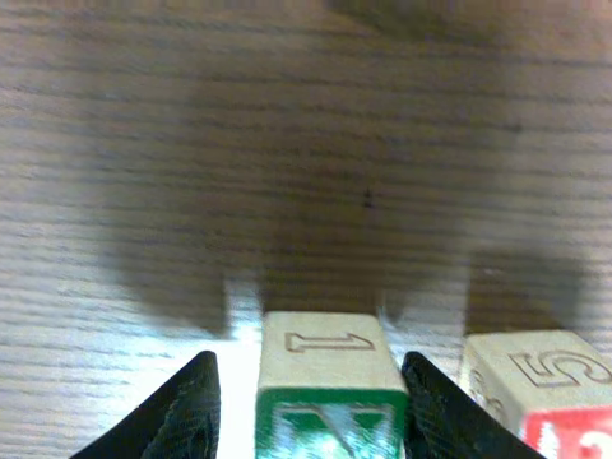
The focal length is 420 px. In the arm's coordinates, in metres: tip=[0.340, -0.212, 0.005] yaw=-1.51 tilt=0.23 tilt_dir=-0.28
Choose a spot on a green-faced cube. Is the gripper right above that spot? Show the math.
Green-faced cube: at (325, 381)
Going straight down, the gripper lands at: (300, 376)
Error right in the image ≈ 0.004 m
Error up in the image ≈ 0.010 m
Image right, in the arm's axes = (cos(yaw), sin(yaw)) = (cos(-1.51), sin(-1.51)) = (0.061, -0.998)
Image up, in the arm's axes = (-sin(yaw), cos(yaw)) = (0.998, 0.061)
Move = error right × image right + error up × image up = 0.004 × (0.061, -0.998) + 0.010 × (0.998, 0.061) = (0.010, -0.003) m
Target = tip + move = (0.340, -0.212) + (0.010, -0.003) = (0.350, -0.215) m
Length of the move = √(0.010² + (-0.003)²) = 0.010 m
Lined up (within 0.02 m)? 0.010 < 0.02, so yes
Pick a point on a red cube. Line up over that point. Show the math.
Red cube: at (557, 390)
Going straight down, the gripper lands at: (300, 376)
Error right in the image ≈ 0.054 m
Error up in the image ≈ 0.003 m
Image right, in the arm's axes = (cos(yaw), sin(yaw)) = (cos(-1.51), sin(-1.51)) = (0.061, -0.998)
Image up, in the arm's axes = (-sin(yaw), cos(yaw)) = (0.998, 0.061)
Move = error right × image right + error up × image up = 0.054 × (0.061, -0.998) + 0.003 × (0.998, 0.061) = (0.006, -0.054) m
Target = tip + move = (0.340, -0.212) + (0.006, -0.054) = (0.346, -0.266) m
Length of the move = √(0.006² + (-0.054)²) = 0.054 m
Lined up to begin with (within 0.02 m)? 0.054 ≥ 0.02, so no
